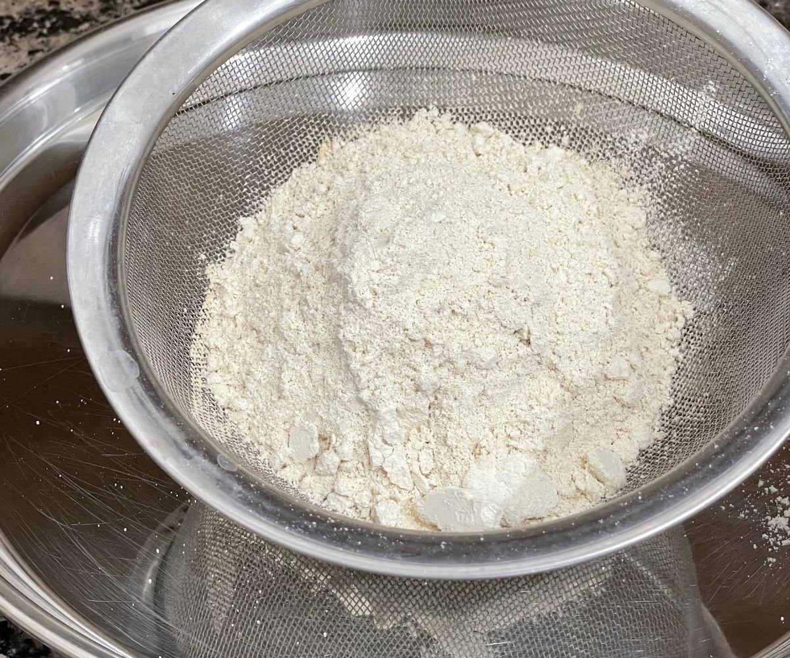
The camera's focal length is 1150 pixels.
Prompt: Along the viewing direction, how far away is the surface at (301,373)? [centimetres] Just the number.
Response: 31.4

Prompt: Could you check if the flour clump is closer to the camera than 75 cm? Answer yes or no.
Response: yes

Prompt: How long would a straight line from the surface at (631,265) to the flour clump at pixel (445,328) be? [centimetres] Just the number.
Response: 6.7

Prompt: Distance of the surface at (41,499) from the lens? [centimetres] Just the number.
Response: 32.4

